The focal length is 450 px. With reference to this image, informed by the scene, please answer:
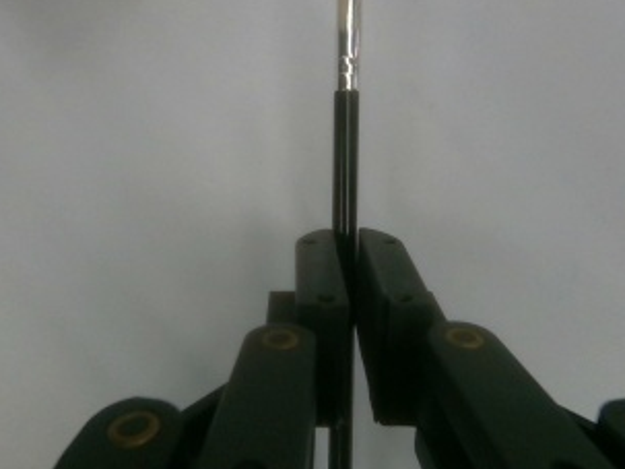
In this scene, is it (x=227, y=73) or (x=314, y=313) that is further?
(x=227, y=73)

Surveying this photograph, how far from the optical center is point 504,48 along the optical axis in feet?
0.44

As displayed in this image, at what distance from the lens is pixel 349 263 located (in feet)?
0.33

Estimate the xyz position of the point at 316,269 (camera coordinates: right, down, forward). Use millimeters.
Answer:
(1, 7, 87)

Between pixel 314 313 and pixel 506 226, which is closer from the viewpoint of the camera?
pixel 314 313

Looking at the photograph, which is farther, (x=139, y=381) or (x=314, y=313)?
(x=139, y=381)

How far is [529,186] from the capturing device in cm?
13.4

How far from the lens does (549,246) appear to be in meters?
0.13

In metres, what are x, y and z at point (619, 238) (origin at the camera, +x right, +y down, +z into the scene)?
(0.091, 0.001, 0.135)

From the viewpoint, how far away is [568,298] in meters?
0.14

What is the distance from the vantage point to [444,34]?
0.435ft

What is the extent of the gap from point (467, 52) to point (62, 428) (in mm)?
166

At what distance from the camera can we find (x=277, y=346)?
2.66 inches

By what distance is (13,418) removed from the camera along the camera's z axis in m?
0.13

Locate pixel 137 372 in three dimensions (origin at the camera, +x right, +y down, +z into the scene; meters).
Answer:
(-0.053, 0.042, 0.134)

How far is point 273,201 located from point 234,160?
0.67 inches

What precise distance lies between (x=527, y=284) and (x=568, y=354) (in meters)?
0.03

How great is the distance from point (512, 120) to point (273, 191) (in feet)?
0.24

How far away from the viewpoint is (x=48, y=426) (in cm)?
13.4

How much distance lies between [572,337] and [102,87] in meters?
0.16

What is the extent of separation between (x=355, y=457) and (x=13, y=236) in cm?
11.9
